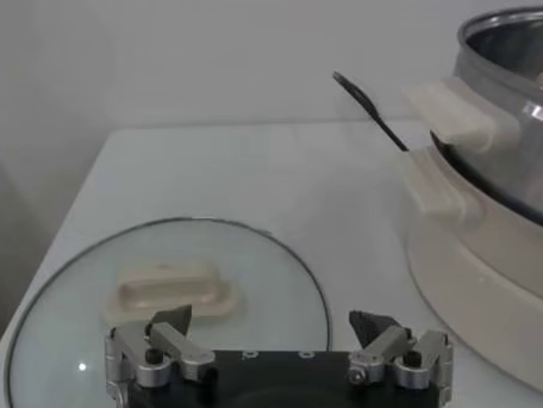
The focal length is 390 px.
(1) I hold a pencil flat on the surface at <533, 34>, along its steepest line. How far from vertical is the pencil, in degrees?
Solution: 18
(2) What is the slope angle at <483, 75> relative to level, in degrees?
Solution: 83
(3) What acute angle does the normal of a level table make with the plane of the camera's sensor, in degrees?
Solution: 37
